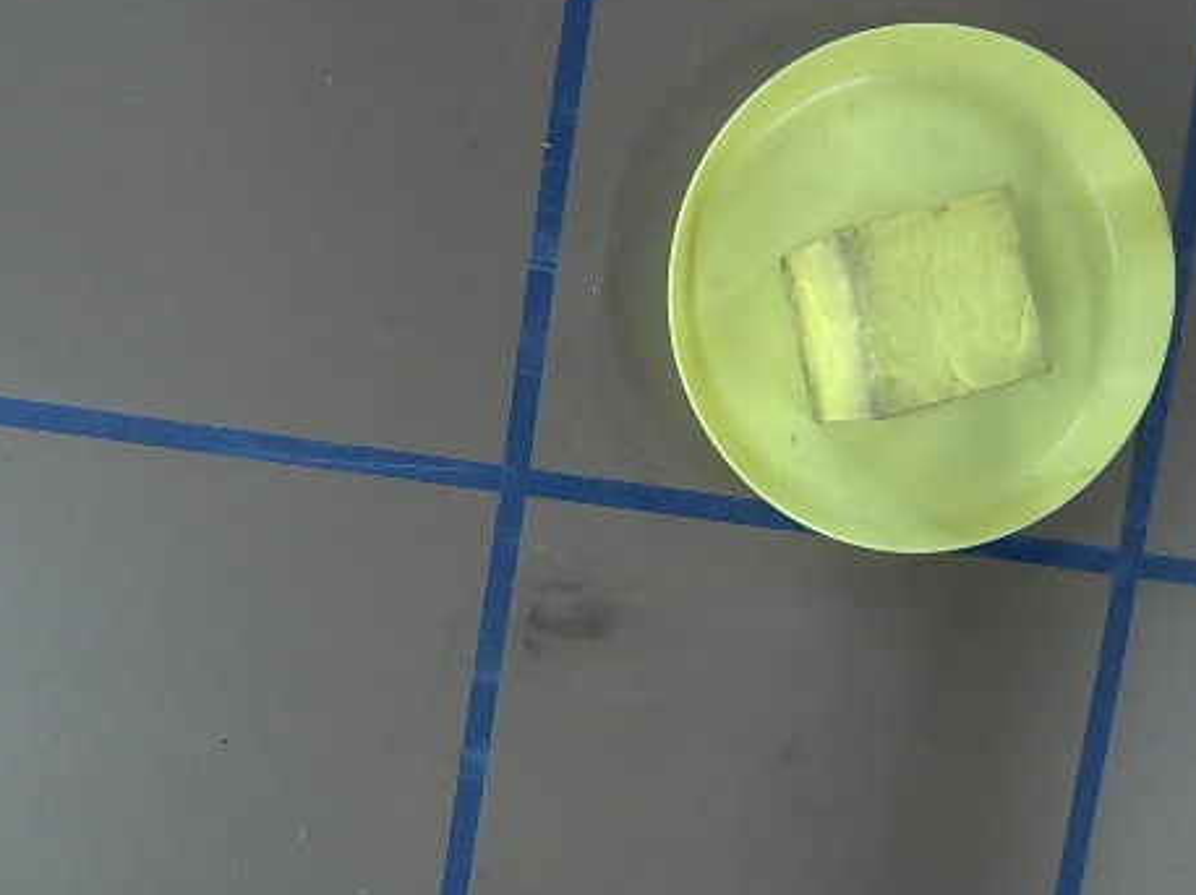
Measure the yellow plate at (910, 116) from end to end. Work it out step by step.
Actual size: about 18.2 cm
Endpoints: (737, 470), (1107, 101)
Size in pixels = sqrt((1107 - 737)^2 + (470 - 101)^2) = 523 px
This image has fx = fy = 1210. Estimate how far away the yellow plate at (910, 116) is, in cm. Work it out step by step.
Depth = focal length * actual size / size in pixels = 1210 * 18.2 / 523 = 42.1 cm
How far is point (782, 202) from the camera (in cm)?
43.3
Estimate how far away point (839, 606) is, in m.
0.453
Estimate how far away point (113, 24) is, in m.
0.415
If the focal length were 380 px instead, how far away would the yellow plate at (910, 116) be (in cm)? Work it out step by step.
Depth = focal length * actual size / size in pixels = 380 * 18.2 / 523 = 13.2 cm
